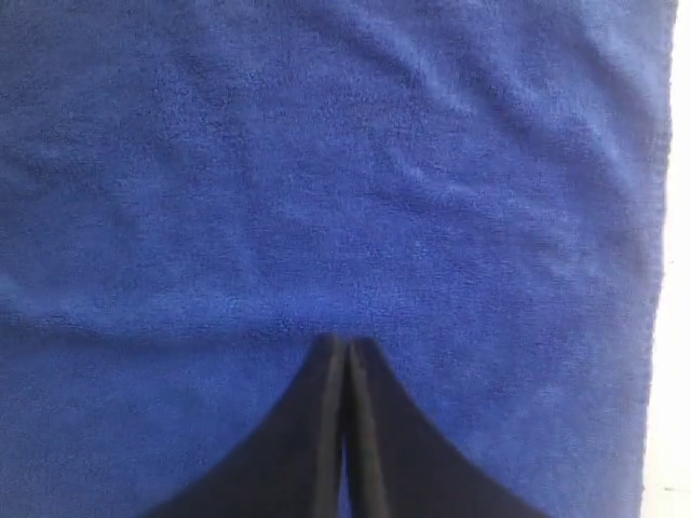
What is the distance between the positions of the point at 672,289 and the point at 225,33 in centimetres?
19.2

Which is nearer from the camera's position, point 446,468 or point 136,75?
point 446,468

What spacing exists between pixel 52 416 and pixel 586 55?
0.786 ft

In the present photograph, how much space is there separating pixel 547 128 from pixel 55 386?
208 millimetres

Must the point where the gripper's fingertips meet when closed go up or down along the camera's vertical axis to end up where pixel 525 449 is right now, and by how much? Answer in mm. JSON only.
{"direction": "down", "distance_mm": 45}

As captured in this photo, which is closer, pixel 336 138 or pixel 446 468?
pixel 446 468

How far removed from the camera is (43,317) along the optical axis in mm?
204

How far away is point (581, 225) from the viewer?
7.61 inches

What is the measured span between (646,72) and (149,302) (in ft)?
0.666

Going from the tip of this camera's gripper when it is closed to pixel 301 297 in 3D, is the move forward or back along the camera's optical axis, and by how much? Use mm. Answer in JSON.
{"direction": "forward", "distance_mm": 80}

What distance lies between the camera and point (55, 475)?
20.4 centimetres

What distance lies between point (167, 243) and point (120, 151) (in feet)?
0.130

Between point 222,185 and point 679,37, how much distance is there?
17.8cm

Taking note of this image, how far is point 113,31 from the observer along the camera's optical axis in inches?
8.08

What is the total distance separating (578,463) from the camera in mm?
193

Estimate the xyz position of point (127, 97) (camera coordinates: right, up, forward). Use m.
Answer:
(-0.083, 0.053, 0.205)

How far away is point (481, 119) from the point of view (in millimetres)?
197

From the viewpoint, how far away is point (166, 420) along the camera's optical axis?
203mm

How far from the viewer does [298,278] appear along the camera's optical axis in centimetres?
20.0

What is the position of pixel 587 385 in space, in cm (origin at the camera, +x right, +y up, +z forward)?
(8.7, -5.4, 19.3)

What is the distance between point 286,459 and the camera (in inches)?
2.79

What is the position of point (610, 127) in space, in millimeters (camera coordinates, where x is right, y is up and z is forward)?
(97, 39, 195)

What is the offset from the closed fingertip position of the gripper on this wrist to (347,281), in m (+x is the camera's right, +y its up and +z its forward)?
(0.002, 0.015, 0.079)

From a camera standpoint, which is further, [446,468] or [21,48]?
[21,48]

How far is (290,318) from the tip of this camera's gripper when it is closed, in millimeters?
83
